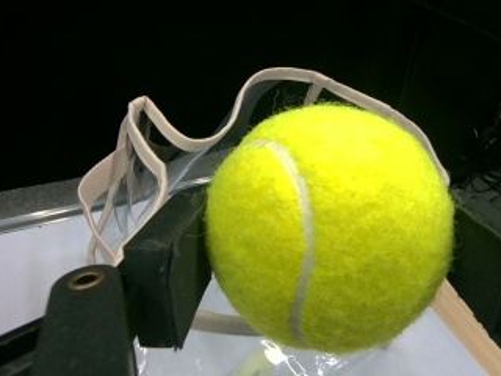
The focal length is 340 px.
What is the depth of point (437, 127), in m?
1.488
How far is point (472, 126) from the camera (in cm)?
152.0
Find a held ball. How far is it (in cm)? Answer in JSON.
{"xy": [327, 227], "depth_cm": 5.6}
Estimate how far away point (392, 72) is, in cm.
131.8
